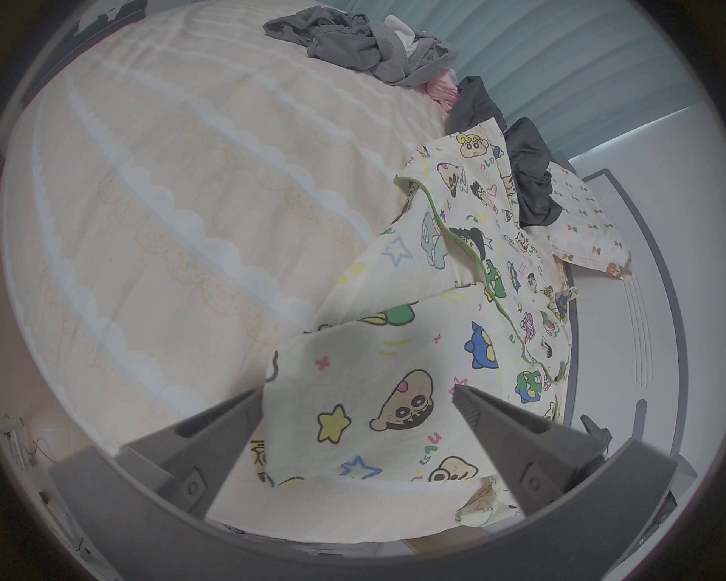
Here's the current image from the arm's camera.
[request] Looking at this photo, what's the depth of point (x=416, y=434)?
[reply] It's roughly 119 millimeters from the lens.
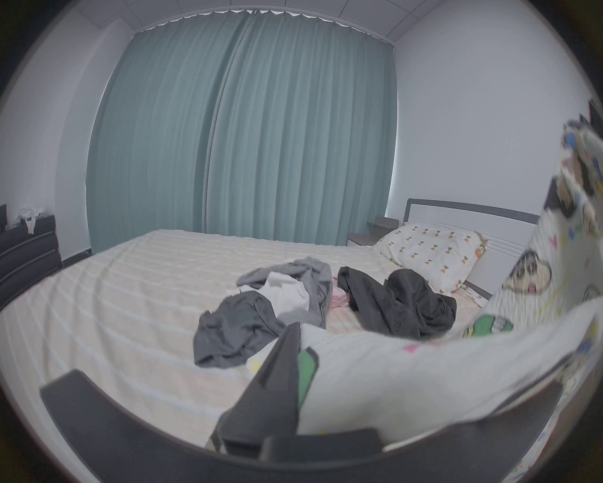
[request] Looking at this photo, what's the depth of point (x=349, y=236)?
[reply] It's roughly 1582 millimeters from the lens.
